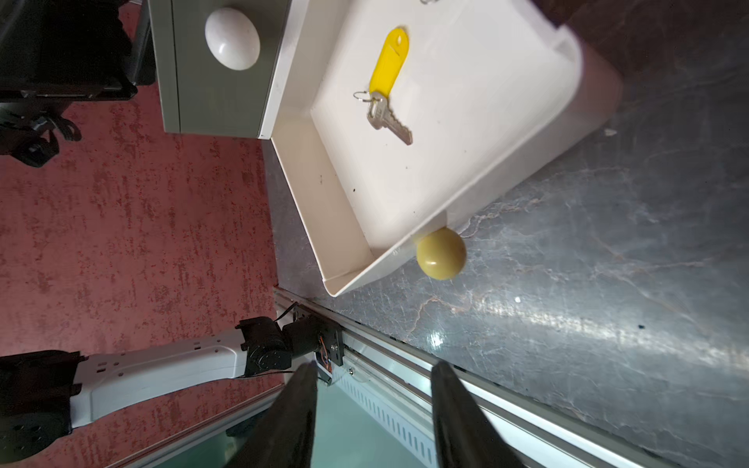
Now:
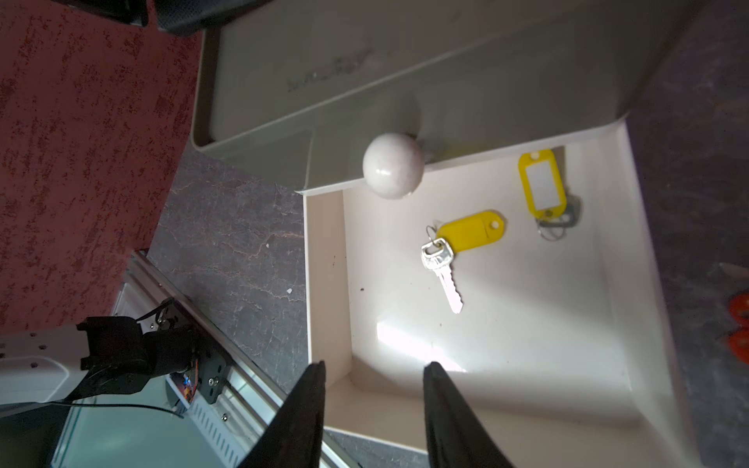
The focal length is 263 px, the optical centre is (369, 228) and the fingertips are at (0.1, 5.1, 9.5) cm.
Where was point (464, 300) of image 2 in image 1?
[411, 129]
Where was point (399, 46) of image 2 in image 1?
out of view
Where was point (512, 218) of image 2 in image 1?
[406, 19]
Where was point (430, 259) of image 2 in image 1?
[375, 118]
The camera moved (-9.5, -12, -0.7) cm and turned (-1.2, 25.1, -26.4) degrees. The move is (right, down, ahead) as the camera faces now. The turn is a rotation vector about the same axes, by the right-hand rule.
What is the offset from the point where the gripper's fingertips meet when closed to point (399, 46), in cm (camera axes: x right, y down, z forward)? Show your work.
In image 1: out of view, so can't triangulate
Estimated depth ~ 9.4 cm
Right of the camera ~ 1.1 cm
Down from the camera ~ -6.1 cm
From the fingertips = (right, down, depth) - fingertips = (1.1, -6.1, 9.4) - (0.1, 5.1, 9.5) = (1.0, -11.2, -0.1) cm
Would the fingertips close on that exact spot? no
